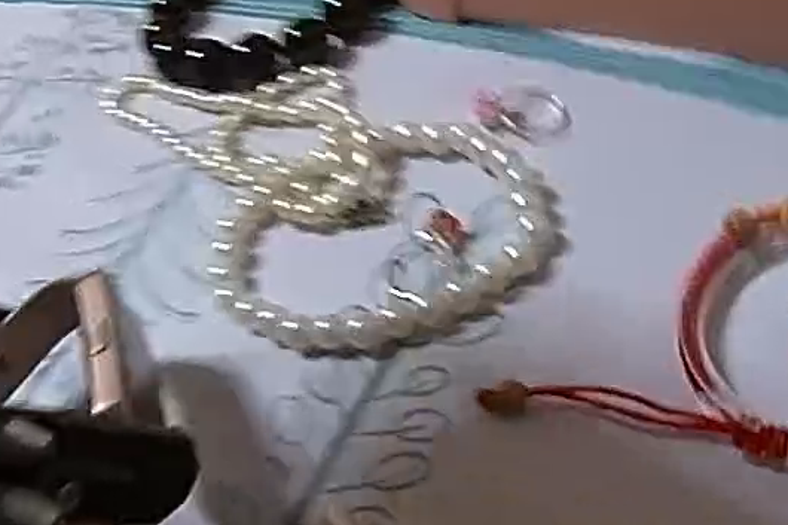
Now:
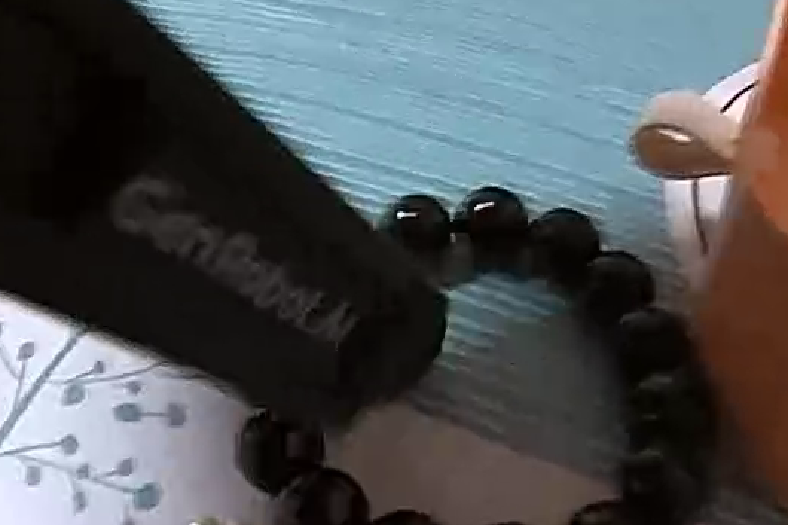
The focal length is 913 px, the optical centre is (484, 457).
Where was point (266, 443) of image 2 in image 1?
[150, 37]
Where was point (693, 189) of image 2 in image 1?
out of view
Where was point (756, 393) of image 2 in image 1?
out of view
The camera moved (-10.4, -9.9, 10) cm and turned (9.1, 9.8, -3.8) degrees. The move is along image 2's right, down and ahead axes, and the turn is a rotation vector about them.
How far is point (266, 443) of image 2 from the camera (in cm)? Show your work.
Match in image 1: (150, 37)
Lens distortion: too large to triangulate
Depth by eye ≈ 14.9 cm
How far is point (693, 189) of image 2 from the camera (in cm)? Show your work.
Match in image 1: out of view, so can't triangulate
Depth by eye ≈ 20.6 cm
